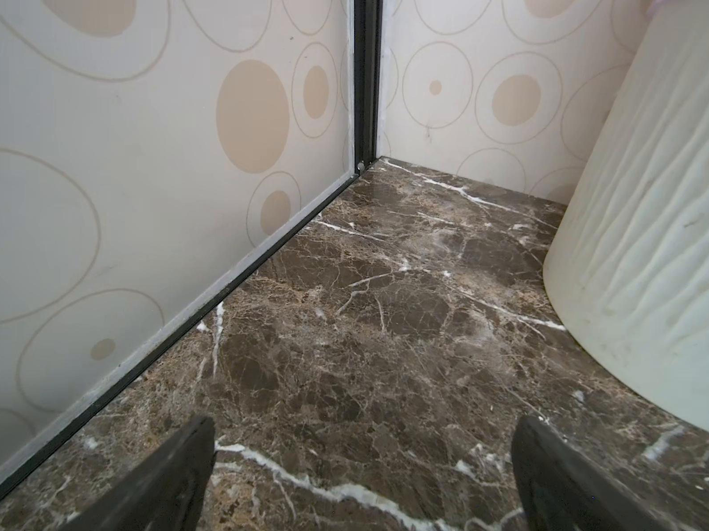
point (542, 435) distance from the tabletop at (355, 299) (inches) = 8.0
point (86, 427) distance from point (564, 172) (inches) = 21.9
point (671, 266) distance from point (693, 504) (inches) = 5.2
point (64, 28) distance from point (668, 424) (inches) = 17.8
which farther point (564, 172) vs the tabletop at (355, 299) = point (564, 172)
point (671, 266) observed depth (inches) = 6.5
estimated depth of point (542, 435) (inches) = 3.2
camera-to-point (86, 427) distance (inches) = 7.9
